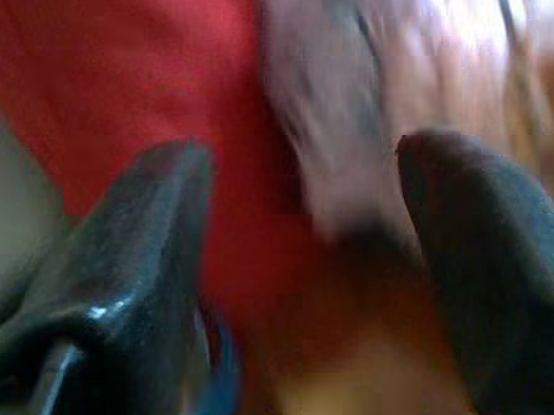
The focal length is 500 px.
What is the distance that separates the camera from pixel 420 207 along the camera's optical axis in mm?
94

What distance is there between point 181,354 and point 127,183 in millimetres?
27

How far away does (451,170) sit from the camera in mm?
77

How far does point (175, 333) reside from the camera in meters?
0.07

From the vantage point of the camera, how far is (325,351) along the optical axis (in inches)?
33.07

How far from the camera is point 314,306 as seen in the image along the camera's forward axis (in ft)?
2.82

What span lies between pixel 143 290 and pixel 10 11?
12.77 inches

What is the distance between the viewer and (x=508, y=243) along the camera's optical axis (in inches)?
2.42

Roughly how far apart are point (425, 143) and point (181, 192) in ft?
0.15

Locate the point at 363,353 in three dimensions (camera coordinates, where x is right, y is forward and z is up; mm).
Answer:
(142, 824, -241)

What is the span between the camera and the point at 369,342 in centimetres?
82.5

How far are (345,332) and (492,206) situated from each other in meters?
0.81

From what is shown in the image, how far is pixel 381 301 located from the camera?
2.709 ft

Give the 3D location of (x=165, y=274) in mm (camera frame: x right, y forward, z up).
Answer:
(-14, 63, -8)

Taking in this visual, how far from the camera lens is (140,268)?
2.39 inches

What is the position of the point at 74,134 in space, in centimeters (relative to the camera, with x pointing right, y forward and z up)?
(-16.4, 40.8, 5.9)
